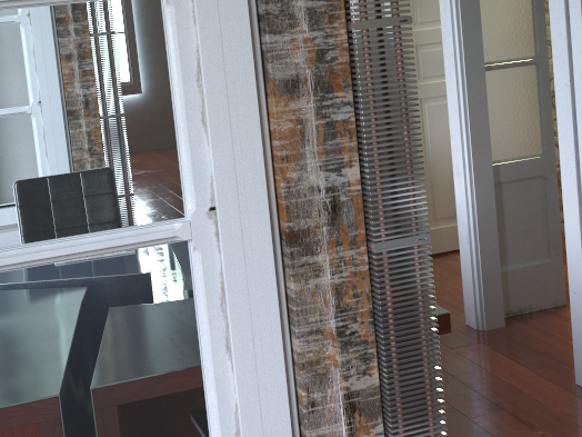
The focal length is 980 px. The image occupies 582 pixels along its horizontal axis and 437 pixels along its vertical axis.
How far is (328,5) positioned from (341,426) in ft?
2.52

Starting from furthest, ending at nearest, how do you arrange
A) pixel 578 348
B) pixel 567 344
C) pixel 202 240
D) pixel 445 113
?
pixel 445 113 → pixel 567 344 → pixel 578 348 → pixel 202 240

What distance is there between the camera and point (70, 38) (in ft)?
5.27

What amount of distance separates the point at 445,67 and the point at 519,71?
1.23ft

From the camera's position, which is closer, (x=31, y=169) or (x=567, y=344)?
(x=31, y=169)

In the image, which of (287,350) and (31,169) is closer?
(31,169)

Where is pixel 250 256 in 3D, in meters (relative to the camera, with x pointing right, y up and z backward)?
(-0.07, -0.07, -1.75)

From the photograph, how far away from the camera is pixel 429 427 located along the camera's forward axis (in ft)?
6.21

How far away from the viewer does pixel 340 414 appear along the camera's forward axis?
1854 millimetres

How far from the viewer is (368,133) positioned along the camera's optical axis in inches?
69.1

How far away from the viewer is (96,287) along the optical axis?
170 cm

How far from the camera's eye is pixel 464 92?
14.1ft

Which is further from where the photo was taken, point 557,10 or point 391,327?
point 557,10

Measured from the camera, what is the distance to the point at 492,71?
4450 mm

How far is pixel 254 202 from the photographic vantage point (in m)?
1.74

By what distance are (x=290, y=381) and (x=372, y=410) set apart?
0.55 feet

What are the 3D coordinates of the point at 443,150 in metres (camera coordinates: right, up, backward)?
(0.88, 0.39, -5.72)

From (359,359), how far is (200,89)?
578mm

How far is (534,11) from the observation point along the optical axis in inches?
176

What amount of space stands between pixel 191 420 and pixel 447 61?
289cm

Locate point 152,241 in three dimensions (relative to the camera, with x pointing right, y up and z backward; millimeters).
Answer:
(-240, -40, -1709)

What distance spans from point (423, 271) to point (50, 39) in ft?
2.59

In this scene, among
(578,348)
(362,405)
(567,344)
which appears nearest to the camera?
(362,405)
